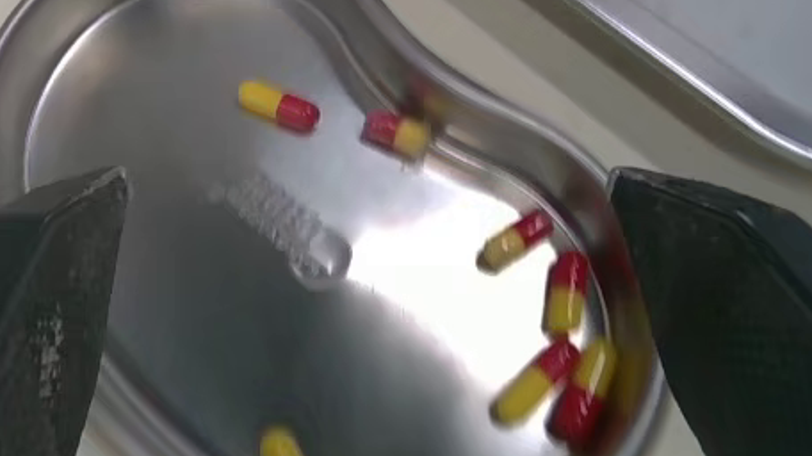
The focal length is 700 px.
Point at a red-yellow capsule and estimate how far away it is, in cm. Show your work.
Position in the image: (552, 364)
Edge pixels: (498, 419), (572, 345)
Apparent size = √((572 − 498)² + (419 − 345)²) = 105 px
Real size ≈ 2.3 cm
Depth = focal length × real size / apparent size = 700 × 2.3 / 105 = 15.3 cm
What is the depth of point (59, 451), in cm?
7.3
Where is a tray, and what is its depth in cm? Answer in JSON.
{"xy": [303, 291], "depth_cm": 17.1}
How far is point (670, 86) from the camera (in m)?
0.19
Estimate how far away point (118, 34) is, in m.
0.20
